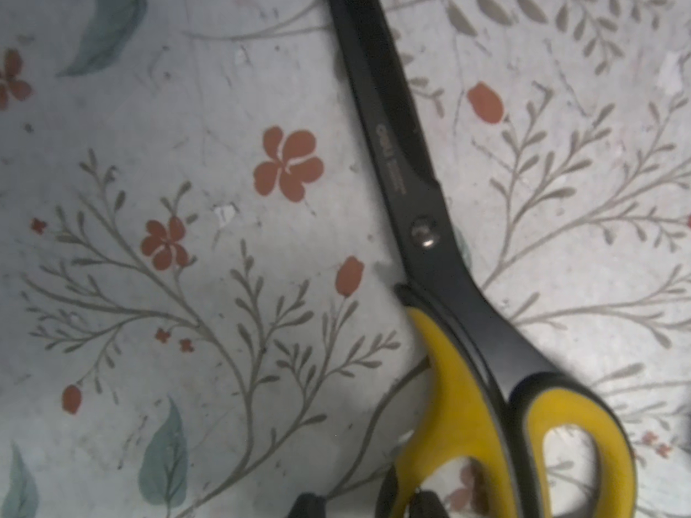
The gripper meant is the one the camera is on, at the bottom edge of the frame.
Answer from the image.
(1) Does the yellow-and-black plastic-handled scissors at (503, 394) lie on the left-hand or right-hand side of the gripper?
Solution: Right.
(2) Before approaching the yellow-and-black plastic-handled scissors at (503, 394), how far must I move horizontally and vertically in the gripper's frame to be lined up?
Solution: Right: 0.034 metres, up: 0.029 metres.
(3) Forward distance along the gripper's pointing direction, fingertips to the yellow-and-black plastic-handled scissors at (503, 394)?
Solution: 0.008 metres.
